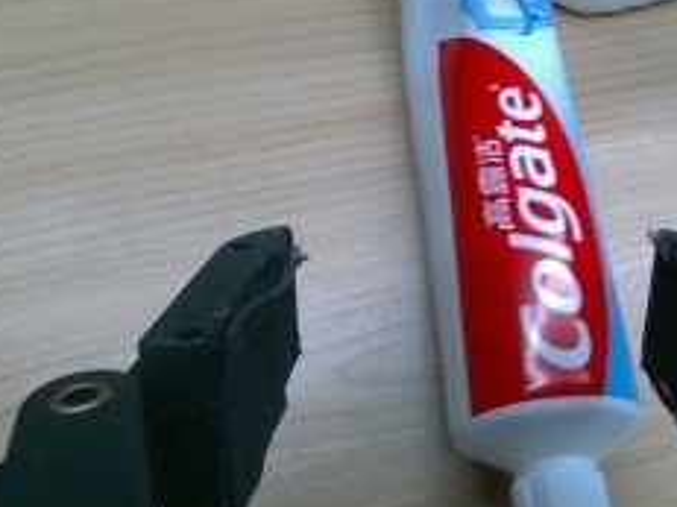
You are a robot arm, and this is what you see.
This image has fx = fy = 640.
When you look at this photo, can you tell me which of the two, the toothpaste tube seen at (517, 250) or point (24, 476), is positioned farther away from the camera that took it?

the toothpaste tube seen at (517, 250)

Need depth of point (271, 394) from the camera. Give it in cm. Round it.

approx. 9 centimeters

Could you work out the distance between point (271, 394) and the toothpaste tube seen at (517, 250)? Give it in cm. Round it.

approx. 6 centimeters

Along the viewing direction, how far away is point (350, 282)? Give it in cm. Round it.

approx. 17 centimeters

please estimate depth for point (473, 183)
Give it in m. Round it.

approx. 0.14 meters

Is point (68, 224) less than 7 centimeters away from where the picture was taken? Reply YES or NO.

NO

